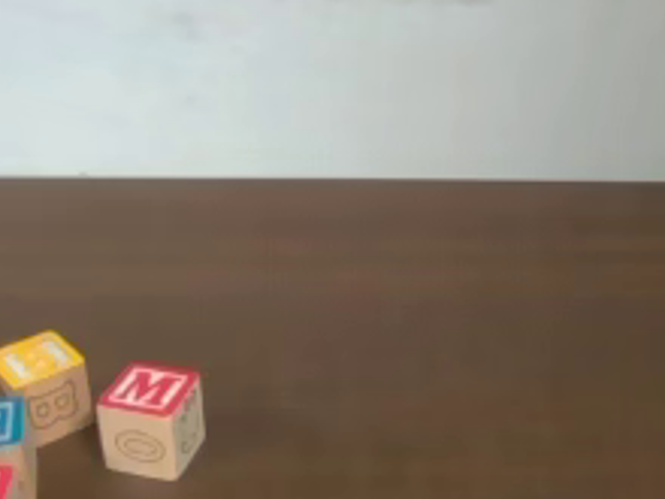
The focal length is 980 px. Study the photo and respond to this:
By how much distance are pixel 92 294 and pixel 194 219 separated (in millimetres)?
97

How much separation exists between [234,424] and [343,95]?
0.875 feet

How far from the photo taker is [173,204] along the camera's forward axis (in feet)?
1.98

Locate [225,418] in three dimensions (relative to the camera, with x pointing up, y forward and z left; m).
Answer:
(-0.071, 0.409, 0.044)

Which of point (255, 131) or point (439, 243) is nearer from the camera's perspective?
point (439, 243)

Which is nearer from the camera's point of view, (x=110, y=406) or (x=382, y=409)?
(x=110, y=406)

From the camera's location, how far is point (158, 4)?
0.58 meters

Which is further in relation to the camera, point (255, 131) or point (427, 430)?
point (255, 131)

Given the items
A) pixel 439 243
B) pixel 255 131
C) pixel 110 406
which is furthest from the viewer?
pixel 255 131

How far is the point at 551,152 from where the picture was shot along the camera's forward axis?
62.4 cm

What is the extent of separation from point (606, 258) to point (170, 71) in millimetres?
280

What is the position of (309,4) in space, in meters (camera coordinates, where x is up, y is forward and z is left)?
(0.142, 0.582, 0.012)

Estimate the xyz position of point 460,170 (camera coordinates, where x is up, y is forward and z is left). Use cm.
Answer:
(5.0, 63.0, -8.3)

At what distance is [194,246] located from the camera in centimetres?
55.2

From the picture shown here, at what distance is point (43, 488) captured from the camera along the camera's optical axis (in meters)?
0.37

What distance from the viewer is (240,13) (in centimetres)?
58.6

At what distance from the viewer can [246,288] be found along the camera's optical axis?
0.51 metres

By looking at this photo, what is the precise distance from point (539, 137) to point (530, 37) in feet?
0.21

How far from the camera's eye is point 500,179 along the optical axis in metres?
0.63

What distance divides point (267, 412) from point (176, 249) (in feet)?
0.54

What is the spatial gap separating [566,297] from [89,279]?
24.7 cm

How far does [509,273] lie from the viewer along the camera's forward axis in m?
0.52

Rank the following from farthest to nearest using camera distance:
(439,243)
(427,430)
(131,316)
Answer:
(439,243) > (131,316) > (427,430)
